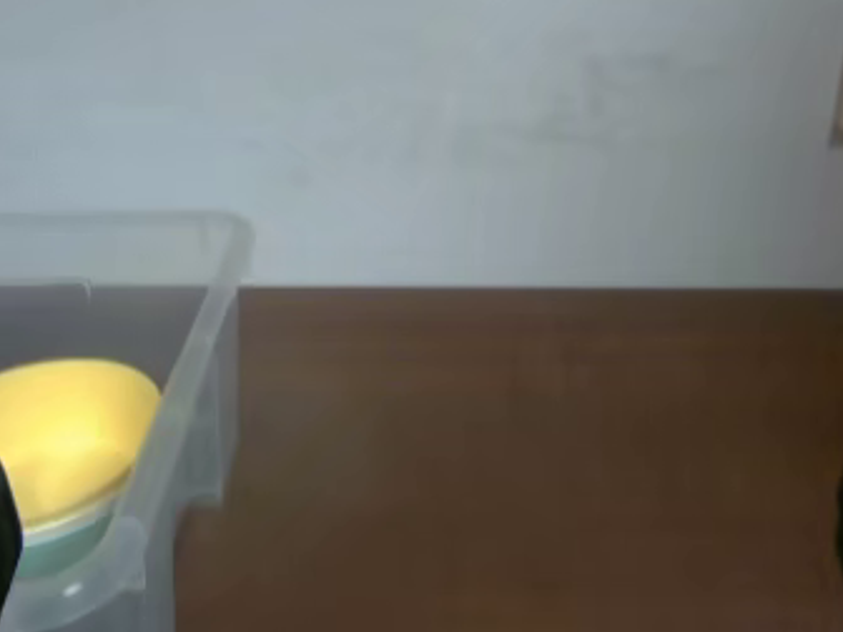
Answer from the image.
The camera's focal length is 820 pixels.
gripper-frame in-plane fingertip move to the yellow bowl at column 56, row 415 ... left by 18.7 cm, down by 20.8 cm
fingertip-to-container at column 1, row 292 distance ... 44.7 cm
